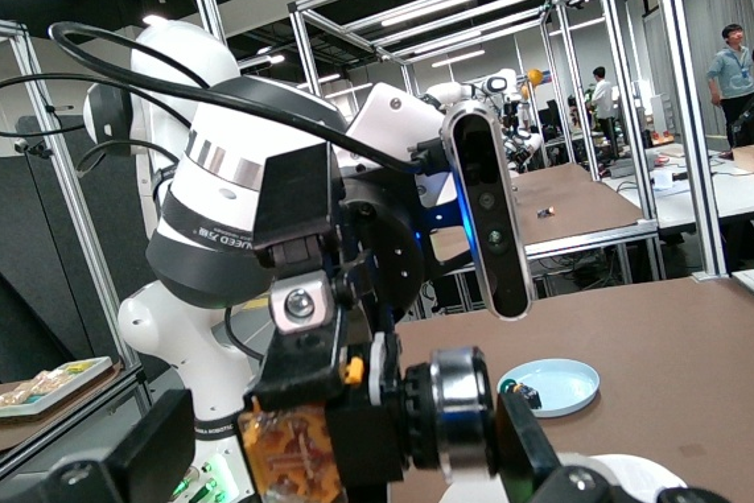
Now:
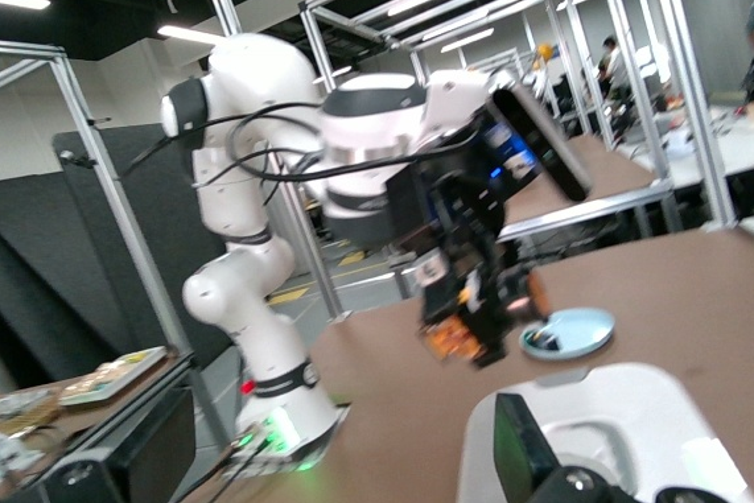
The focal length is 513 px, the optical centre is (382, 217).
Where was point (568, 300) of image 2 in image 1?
[547, 348]
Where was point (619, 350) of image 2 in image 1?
[605, 413]
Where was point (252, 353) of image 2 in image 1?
[194, 388]
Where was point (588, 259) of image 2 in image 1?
[569, 301]
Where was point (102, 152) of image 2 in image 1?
[59, 142]
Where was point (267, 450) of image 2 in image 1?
[204, 501]
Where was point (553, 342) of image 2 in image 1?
[534, 397]
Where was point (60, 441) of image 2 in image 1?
out of view
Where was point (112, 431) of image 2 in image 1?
[37, 453]
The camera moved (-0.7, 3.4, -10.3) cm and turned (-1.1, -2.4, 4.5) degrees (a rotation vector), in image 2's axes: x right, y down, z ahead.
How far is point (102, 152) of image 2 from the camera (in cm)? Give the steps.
Match in image 1: (59, 142)
Lens distortion: small
With the camera's turn undone = (59, 142) rotated by (1.1, 2.4, -4.5) degrees = (82, 158)
Disparity in x = 82 - 102 = -20 px
Pixels from centre = 82 - 382 = -300 px
Depth = (focal length · move right - pixels from centre · move ahead) / disparity = (513 · (-0.7) - (-300) · (-10.3)) / (-20) = (-359.1 - 3090) / (-20) = -3449.1 / (-20) = 172.5 cm
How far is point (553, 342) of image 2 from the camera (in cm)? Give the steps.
Match in image 1: (534, 397)
Lens distortion: small
With the camera's turn undone = (534, 397) rotated by (1.1, 2.4, -4.5) degrees = (570, 375)
Disparity in y = 375 - 342 = 33 px
Pixels from centre = 375 - 217 = 158 px
Depth = (focal length · move down - pixels from centre · move ahead) / disparity = (513 · 3.4 - 158 · (-10.3)) / 33 = (1744.2 - (-1627.4)) / 33 = 3371.6 / 33 = 102.2 cm
